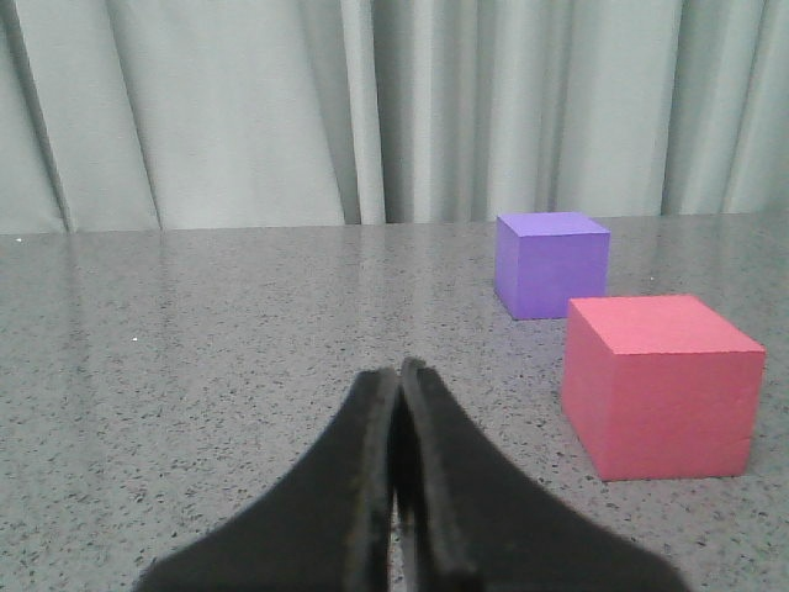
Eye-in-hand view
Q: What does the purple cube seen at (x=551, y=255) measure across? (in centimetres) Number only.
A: 7.9
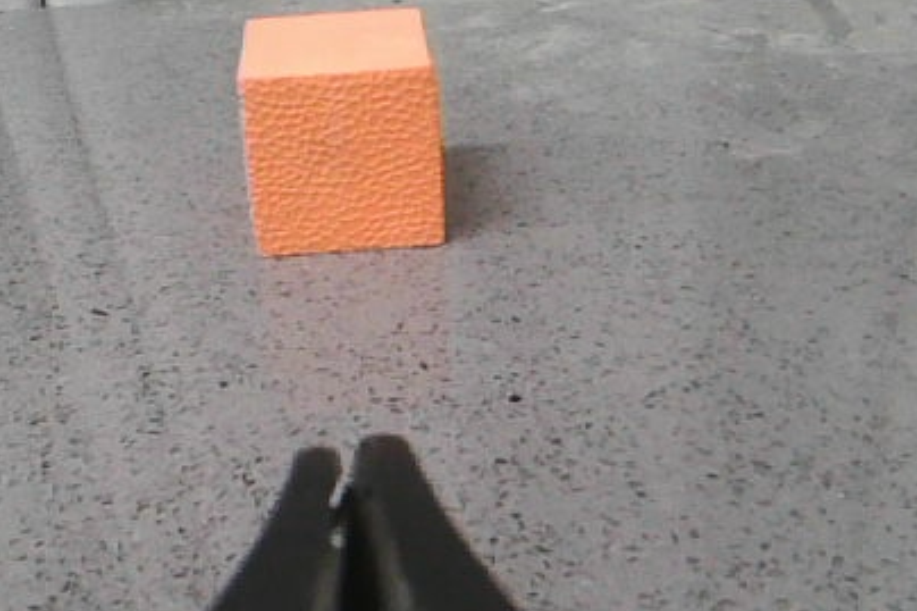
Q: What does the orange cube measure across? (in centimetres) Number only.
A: 5.8
